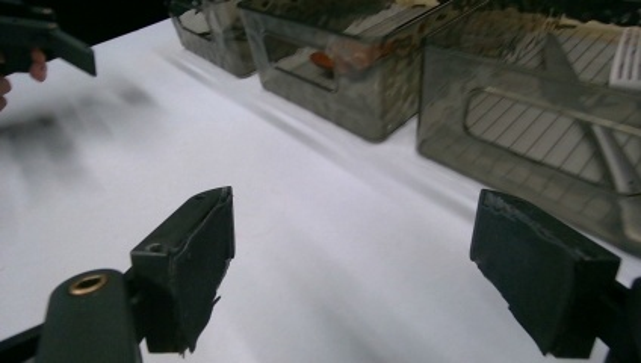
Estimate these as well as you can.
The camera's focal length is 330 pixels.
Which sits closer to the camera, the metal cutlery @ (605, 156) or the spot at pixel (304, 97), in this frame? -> the metal cutlery @ (605, 156)
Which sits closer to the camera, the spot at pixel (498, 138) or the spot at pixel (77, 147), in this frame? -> the spot at pixel (498, 138)
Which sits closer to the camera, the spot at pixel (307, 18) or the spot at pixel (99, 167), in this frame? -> the spot at pixel (99, 167)
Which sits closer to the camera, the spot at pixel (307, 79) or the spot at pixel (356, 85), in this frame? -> the spot at pixel (356, 85)
